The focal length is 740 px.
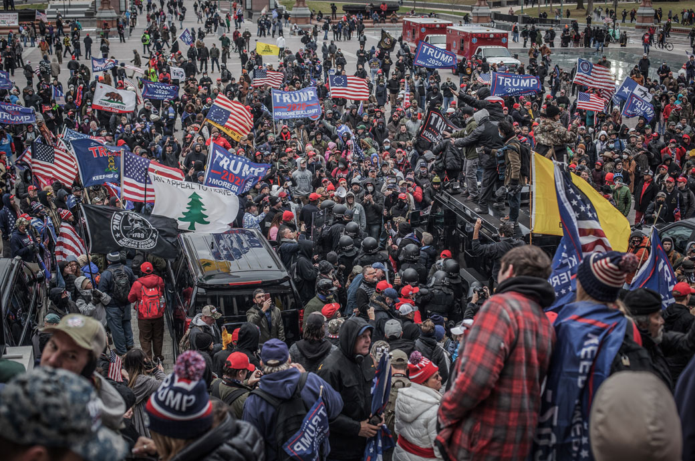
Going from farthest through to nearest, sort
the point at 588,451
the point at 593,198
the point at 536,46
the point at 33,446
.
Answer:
the point at 536,46 → the point at 593,198 → the point at 588,451 → the point at 33,446

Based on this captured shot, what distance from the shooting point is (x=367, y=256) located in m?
11.2

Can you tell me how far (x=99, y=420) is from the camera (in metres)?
2.54

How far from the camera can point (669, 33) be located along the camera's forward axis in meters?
58.3

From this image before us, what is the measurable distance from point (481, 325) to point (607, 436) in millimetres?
958

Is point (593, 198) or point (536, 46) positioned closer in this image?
point (593, 198)

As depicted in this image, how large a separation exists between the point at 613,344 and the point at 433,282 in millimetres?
6589

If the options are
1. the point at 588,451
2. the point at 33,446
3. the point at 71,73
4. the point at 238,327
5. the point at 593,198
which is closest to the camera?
the point at 33,446

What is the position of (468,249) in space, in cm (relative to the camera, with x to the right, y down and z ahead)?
(196, 31, 1202)

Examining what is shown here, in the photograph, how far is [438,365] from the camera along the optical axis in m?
7.29

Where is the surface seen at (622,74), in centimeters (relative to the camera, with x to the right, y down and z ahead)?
(1451, -823, 3894)

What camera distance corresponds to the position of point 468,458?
3.50 m

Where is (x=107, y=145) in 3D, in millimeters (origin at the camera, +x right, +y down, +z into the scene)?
(-4600, -1631, 14133)

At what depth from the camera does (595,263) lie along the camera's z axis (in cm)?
361

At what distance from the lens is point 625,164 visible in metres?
17.4

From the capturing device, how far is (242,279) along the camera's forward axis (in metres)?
9.37

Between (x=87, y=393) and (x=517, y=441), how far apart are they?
2.03 m

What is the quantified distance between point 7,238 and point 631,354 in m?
13.0

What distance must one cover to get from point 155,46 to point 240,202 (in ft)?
119

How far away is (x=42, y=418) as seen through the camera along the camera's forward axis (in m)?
2.14

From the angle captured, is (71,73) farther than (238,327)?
Yes

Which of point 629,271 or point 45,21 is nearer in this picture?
point 629,271

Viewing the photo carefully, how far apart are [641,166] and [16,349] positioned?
49.2 feet
